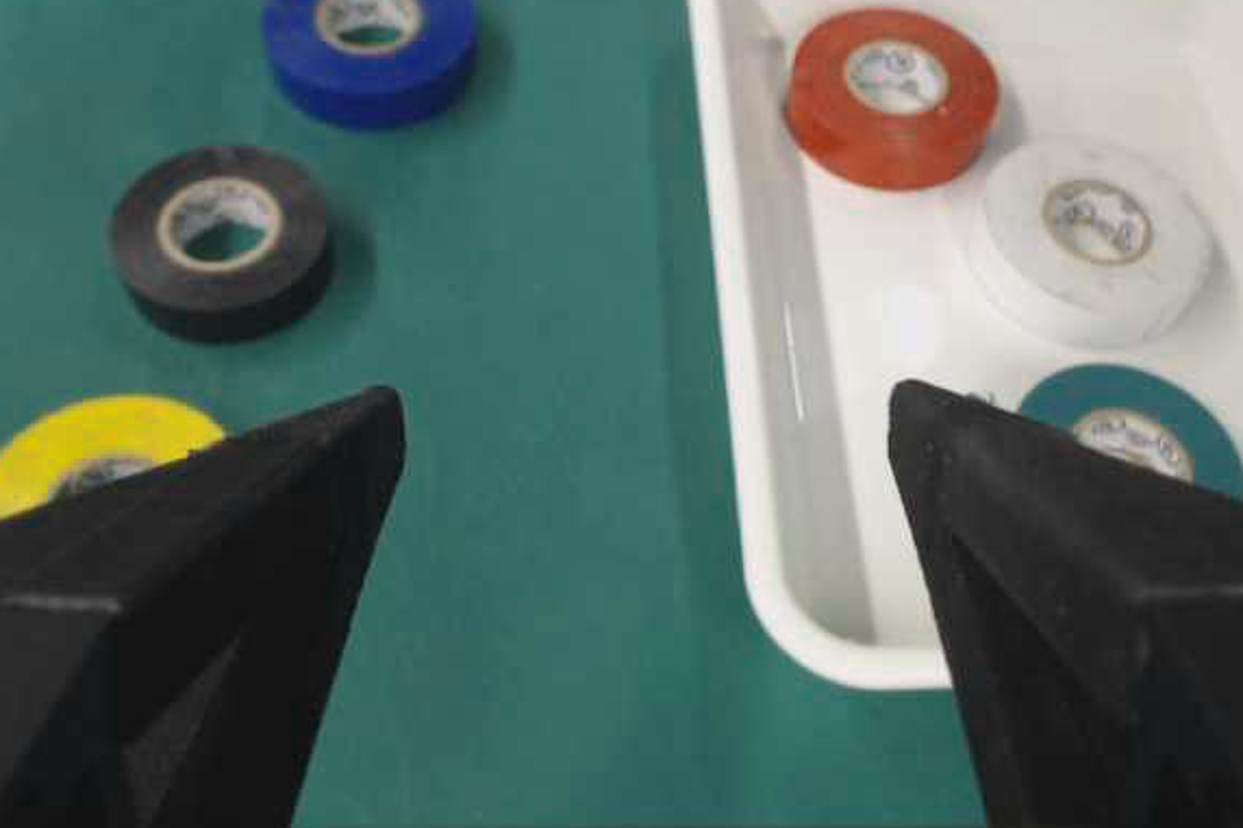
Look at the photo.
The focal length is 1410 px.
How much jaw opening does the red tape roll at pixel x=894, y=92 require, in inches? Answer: 2.7 in
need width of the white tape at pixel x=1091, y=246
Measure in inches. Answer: 2.9 in
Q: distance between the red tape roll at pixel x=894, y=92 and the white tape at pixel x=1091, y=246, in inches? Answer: 3.4 in
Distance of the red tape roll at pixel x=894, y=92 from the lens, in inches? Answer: 19.4 in
